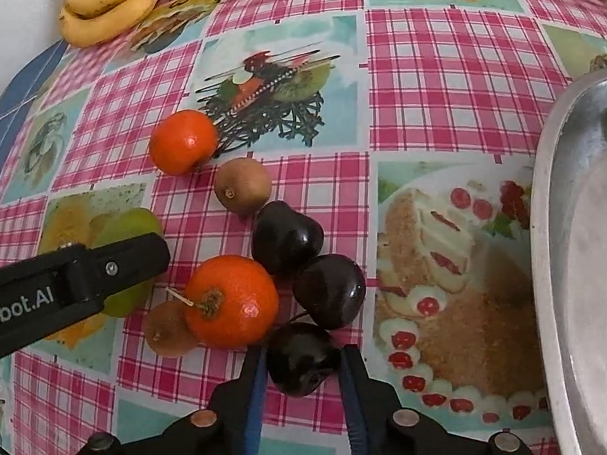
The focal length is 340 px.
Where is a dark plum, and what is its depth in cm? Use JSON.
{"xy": [302, 358], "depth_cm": 11.4}
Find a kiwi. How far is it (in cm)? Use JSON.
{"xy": [167, 327], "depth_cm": 12.9}
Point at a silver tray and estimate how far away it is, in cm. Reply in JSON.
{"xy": [560, 308], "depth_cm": 10.3}
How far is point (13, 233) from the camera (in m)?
0.23
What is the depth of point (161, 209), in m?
0.18
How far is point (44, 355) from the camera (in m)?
0.18
